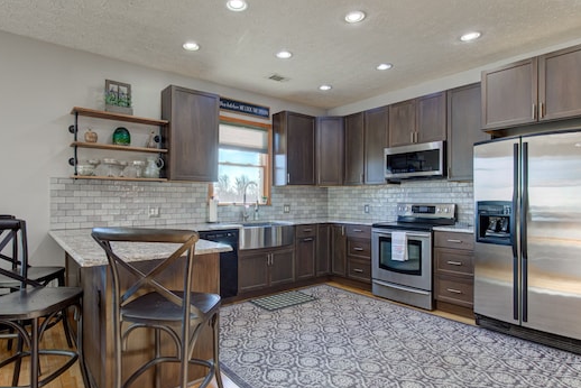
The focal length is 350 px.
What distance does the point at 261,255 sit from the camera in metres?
4.35

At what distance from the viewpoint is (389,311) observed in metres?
3.82

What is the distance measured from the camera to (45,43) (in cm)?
332

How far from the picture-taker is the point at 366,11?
2875mm

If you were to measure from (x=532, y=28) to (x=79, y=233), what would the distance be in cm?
444

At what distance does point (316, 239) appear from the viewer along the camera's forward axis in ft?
16.4

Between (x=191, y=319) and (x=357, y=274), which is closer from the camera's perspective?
(x=191, y=319)

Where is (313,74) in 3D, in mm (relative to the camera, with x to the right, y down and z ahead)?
(272, -1451, 4298)

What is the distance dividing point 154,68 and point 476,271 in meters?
4.06

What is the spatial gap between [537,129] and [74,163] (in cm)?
464

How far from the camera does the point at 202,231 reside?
376 centimetres

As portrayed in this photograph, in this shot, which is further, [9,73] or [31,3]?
[9,73]

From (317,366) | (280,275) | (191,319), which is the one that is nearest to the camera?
(191,319)

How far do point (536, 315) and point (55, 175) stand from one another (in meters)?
4.60

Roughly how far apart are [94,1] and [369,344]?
3487mm

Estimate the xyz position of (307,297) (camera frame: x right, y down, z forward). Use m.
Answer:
(0.21, 1.29, 4.31)

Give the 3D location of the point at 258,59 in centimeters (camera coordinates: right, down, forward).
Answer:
(-35, -146, 381)

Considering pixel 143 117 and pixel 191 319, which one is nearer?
pixel 191 319

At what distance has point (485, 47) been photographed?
11.9 feet

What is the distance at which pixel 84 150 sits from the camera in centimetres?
353

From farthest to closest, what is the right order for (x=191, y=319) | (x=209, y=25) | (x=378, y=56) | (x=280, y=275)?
(x=280, y=275) → (x=378, y=56) → (x=209, y=25) → (x=191, y=319)

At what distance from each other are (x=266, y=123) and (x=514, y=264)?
3461 millimetres

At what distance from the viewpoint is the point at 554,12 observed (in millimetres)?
2959
